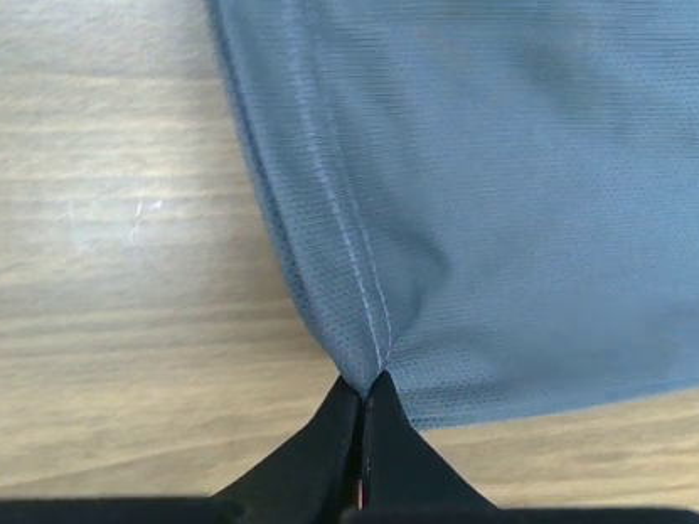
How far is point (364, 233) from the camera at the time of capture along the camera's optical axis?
161 mm

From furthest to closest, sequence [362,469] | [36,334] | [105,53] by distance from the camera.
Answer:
[36,334]
[105,53]
[362,469]

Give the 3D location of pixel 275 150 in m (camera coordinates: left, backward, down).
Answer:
(0.016, -0.150, -0.025)

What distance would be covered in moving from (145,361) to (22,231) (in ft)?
0.142

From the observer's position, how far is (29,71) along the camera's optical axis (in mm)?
148

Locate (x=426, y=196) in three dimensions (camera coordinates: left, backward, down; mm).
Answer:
(-19, -161, -16)

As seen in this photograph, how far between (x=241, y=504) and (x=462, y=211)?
0.106m

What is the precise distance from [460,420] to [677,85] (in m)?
0.103

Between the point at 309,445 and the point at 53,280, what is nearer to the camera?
the point at 309,445

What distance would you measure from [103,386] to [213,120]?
0.077 meters

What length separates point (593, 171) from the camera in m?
0.163

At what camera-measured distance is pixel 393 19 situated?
14.8cm

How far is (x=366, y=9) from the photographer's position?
0.482 feet

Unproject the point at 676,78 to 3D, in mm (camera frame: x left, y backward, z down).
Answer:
(-78, -155, -44)

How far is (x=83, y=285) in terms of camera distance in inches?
6.57

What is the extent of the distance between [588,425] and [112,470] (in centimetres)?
14.1

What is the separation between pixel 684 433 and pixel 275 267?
0.455 ft

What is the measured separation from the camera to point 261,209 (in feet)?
0.516

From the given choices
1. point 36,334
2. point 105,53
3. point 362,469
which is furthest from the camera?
point 36,334

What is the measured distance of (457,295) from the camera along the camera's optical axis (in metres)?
0.170

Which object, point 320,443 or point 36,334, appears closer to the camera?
point 320,443

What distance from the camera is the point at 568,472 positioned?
0.200 metres

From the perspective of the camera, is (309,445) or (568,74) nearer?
(309,445)
